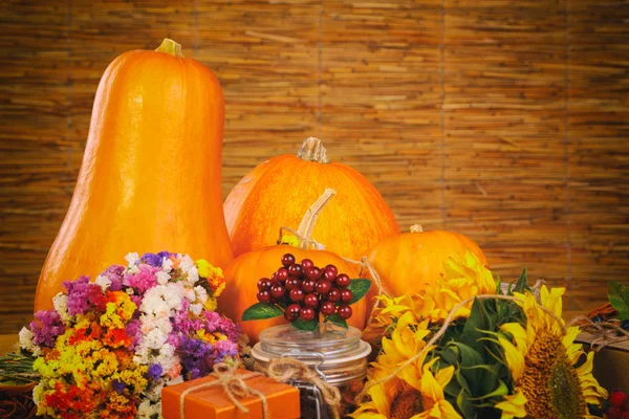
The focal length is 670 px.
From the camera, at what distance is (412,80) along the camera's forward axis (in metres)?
3.37

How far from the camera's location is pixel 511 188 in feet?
11.2

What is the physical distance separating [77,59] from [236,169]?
2.97 ft

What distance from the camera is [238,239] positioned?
1.27 meters

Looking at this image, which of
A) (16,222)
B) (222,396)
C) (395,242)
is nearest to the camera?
(222,396)

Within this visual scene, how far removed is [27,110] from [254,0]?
3.89ft

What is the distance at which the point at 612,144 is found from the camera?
3.50 metres

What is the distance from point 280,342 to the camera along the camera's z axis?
2.40ft

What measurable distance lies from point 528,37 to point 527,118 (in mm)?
420

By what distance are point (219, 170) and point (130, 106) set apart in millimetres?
184

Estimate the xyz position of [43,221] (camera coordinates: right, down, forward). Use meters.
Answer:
(-1.26, 0.06, 3.12)

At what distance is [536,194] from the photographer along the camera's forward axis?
344cm

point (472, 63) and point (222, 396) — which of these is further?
point (472, 63)

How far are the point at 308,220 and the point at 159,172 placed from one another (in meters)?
0.25

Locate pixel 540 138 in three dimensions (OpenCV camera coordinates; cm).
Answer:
(117, -37, 346)

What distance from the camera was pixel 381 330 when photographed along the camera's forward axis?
0.92 metres

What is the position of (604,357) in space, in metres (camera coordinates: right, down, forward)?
(0.38, 0.20, 0.88)

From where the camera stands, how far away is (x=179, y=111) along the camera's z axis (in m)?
1.08

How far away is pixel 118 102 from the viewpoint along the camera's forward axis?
1064 millimetres

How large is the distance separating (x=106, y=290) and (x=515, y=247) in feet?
9.51

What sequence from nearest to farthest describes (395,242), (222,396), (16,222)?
(222,396) → (395,242) → (16,222)

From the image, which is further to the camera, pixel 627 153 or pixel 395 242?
pixel 627 153

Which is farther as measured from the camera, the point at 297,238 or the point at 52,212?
the point at 52,212
